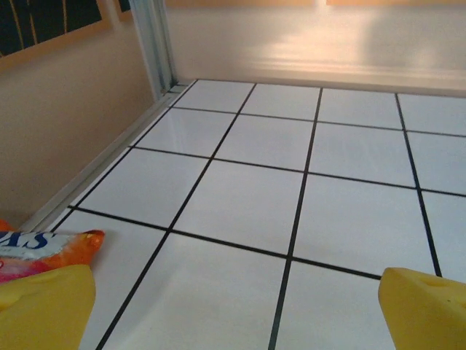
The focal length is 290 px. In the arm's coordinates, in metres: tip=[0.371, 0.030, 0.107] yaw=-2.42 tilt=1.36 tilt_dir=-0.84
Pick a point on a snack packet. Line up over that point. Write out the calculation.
Snack packet: pixel (28, 253)
Going straight down, the gripper lands: below the picture
Offset right in the picture ≈ -0.139 m
Offset up in the picture ≈ 0.063 m
Picture right, in the arm's axes = (cos(yaw), sin(yaw)) = (cos(-2.42), sin(-2.42)) = (-0.751, -0.661)
Picture up, in the arm's axes = (-sin(yaw), cos(yaw)) = (0.661, -0.751)
Move = offset right × picture right + offset up × picture up = -0.139 × (-0.751, -0.661) + 0.063 × (0.661, -0.751) = (0.146, 0.045) m
Goal = tip + move = (0.371, 0.030) + (0.146, 0.045) = (0.517, 0.075) m
Distance to move = √(0.146² + 0.045²) = 0.153 m
Lined up to begin with (within 0.02 m)? 0.153 ≥ 0.02, so no
